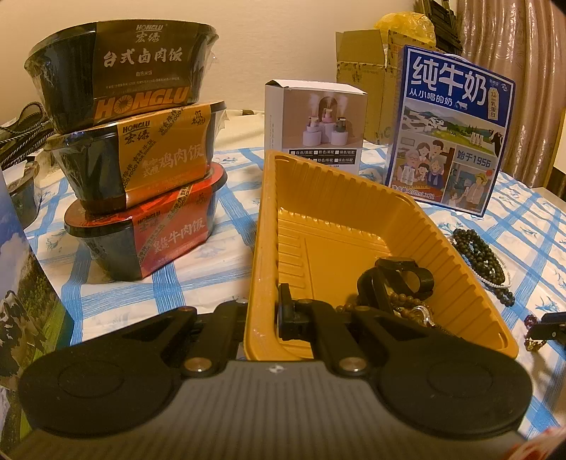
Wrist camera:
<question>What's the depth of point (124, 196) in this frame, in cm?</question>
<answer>21 centimetres</answer>
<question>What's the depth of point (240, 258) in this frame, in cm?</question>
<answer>30 centimetres</answer>
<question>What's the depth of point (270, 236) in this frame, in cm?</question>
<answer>16 centimetres</answer>
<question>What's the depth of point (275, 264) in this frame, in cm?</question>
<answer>14 centimetres</answer>
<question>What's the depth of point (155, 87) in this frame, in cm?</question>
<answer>20 centimetres</answer>
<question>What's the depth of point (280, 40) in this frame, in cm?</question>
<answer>97 centimetres</answer>
